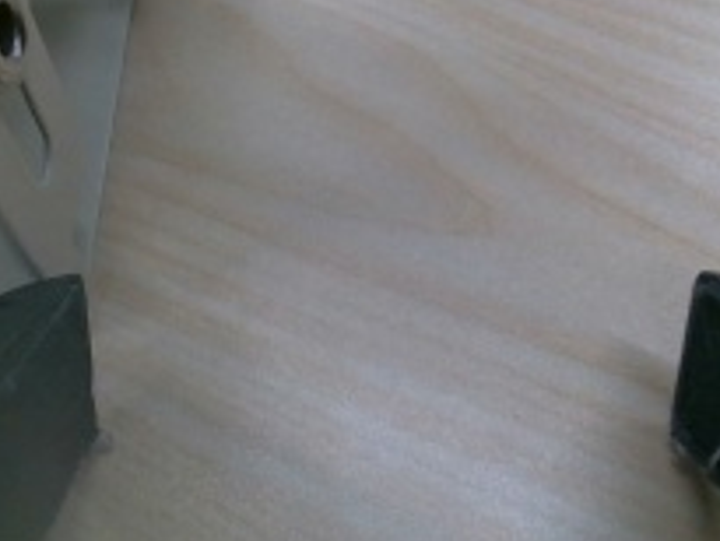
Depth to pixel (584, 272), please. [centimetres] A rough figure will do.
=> Roughly 12 cm.
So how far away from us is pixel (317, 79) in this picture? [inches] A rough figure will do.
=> Roughly 5 in.
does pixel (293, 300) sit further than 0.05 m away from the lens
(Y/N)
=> Y.
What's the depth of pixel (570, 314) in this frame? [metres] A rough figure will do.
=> Roughly 0.11 m.
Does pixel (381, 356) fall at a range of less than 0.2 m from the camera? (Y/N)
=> Y.
